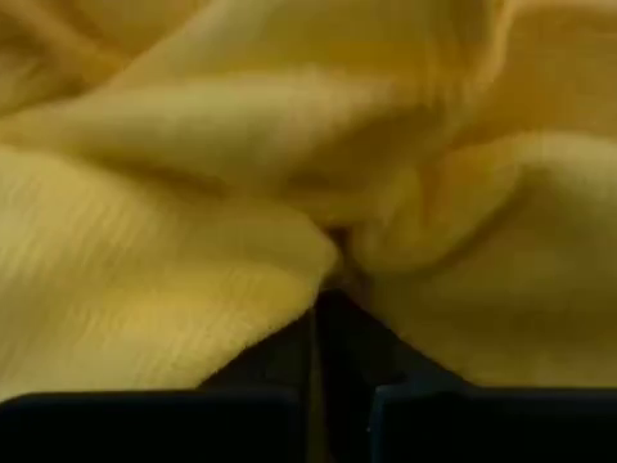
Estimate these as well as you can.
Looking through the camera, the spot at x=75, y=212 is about 0.078m away.
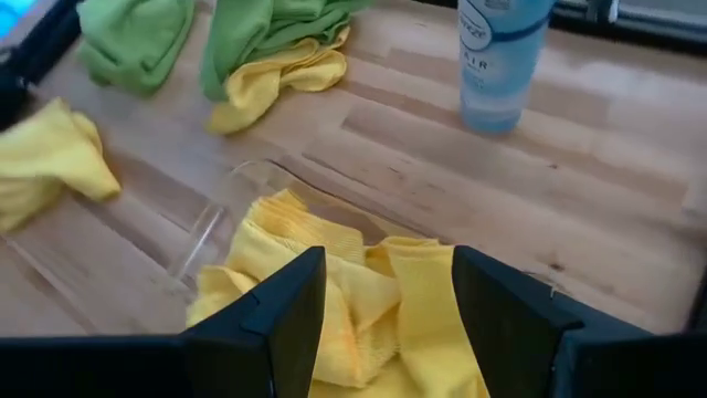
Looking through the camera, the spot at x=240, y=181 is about 0.398m away.
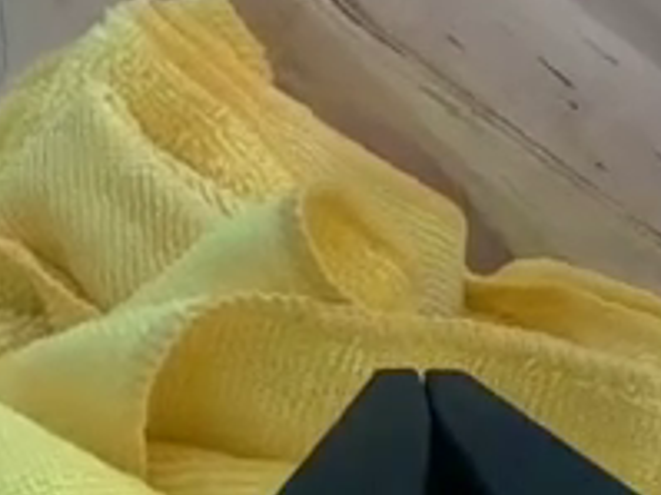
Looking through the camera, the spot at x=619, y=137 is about 0.298m away.
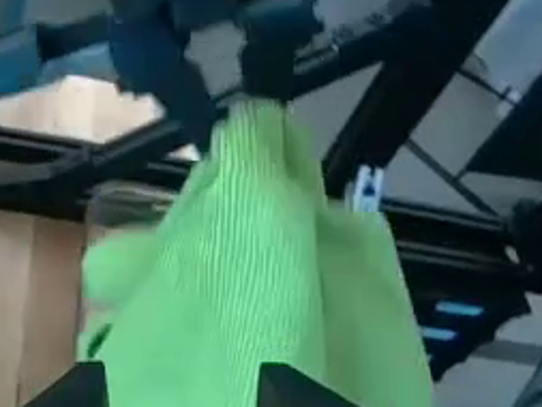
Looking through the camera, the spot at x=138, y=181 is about 0.574m away.
